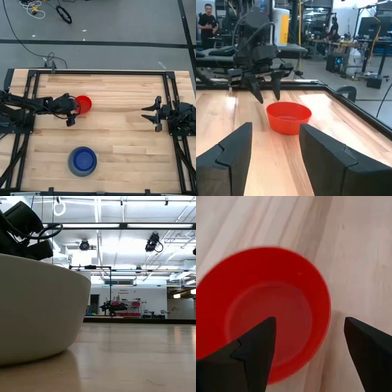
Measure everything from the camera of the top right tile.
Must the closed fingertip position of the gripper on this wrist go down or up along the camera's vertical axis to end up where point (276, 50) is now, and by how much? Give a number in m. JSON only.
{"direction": "up", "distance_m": 0.137}

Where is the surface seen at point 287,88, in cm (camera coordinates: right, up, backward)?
(-3.5, 4.5, -84.0)

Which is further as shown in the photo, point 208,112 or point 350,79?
point 350,79

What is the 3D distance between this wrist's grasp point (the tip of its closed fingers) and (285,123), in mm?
341

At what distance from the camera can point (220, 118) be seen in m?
0.502

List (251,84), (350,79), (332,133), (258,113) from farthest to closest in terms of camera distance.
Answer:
(350,79)
(258,113)
(332,133)
(251,84)

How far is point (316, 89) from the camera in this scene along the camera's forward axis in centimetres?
87.8

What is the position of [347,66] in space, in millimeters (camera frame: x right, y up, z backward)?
(1324, 815, -4824)

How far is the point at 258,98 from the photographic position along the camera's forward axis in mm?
452

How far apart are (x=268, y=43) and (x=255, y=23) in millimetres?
57

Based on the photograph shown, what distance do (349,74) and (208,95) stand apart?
448.3 centimetres

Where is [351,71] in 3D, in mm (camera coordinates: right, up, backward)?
(1472, 701, -4925)

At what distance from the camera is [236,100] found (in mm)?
645

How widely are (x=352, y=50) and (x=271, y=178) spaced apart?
196.55 inches

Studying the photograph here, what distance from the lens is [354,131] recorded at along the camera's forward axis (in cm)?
54.1

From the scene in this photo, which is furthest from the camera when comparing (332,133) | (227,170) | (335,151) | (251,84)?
(332,133)

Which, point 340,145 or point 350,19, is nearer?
point 340,145

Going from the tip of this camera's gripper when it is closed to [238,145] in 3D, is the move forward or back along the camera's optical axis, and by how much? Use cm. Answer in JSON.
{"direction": "back", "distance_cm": 4.0}

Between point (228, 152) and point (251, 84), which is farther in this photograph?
point (251, 84)

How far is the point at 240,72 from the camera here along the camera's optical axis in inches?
17.23

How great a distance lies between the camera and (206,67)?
41.94 inches

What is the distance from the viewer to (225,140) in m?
0.073

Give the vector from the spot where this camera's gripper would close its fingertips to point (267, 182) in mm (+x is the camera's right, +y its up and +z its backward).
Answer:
(-40, -133, -205)

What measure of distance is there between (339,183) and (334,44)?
5037 mm

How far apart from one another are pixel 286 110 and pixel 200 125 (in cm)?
25.2

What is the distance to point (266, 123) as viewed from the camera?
514mm

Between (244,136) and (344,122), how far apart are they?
540 millimetres
